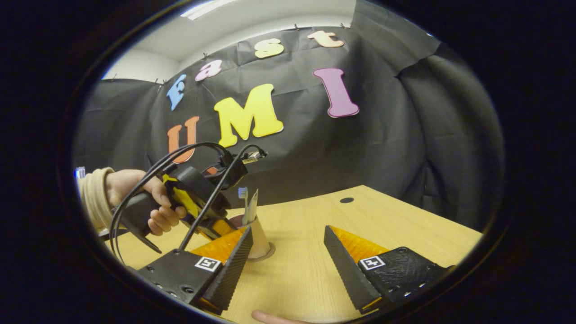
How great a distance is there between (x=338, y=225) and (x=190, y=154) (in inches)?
33.52

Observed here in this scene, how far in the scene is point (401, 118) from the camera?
19.55 inches

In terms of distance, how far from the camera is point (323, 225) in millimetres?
365

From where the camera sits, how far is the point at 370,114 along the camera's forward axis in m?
0.53

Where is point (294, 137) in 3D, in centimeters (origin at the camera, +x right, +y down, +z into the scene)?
(1.8, -13.7, 60.8)

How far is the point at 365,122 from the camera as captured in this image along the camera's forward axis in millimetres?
543

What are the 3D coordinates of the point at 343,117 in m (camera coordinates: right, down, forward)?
(0.224, -0.231, 0.553)

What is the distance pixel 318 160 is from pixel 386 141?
333mm

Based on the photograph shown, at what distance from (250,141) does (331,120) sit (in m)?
0.38

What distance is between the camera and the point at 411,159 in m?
0.52

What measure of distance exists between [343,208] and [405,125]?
0.54 m

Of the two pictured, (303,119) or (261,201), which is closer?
(303,119)

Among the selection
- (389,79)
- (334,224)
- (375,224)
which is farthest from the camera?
(389,79)

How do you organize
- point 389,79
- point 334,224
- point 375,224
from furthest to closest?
point 389,79, point 334,224, point 375,224

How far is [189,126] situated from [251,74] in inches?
20.73

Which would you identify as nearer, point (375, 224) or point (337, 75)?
point (375, 224)

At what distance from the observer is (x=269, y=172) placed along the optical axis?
64.6cm

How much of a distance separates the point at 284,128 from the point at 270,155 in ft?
0.50

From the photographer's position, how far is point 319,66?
56.0 cm

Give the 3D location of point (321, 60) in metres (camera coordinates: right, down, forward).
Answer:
(0.165, -0.636, 0.558)

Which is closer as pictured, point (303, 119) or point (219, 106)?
point (303, 119)

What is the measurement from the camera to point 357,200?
463 millimetres

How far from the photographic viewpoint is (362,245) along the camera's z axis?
0.09 metres
